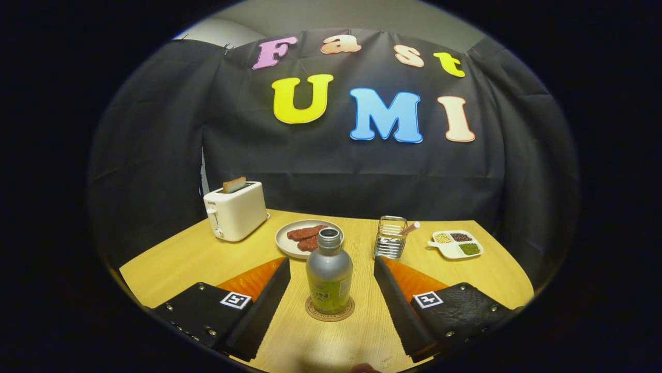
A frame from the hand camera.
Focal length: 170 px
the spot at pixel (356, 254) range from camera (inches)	15.3
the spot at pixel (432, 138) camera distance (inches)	22.7
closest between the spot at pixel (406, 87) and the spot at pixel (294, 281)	spot at pixel (294, 281)
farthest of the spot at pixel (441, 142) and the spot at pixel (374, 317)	spot at pixel (441, 142)
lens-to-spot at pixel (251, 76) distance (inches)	24.2
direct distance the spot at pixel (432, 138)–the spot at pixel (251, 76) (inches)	38.5
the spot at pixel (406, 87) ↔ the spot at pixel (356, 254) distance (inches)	29.9
